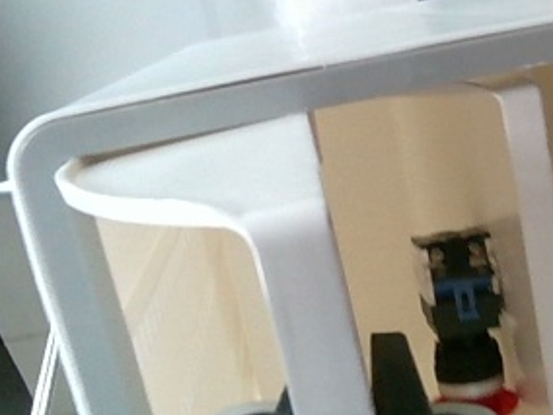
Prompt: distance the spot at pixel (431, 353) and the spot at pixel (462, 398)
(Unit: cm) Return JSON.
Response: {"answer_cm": 2.3}

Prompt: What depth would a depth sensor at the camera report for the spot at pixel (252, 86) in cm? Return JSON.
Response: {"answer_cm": 19.8}

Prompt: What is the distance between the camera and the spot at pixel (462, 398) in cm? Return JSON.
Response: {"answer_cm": 32.0}

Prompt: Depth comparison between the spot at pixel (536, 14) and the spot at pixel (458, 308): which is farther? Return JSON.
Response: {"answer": "spot at pixel (458, 308)"}

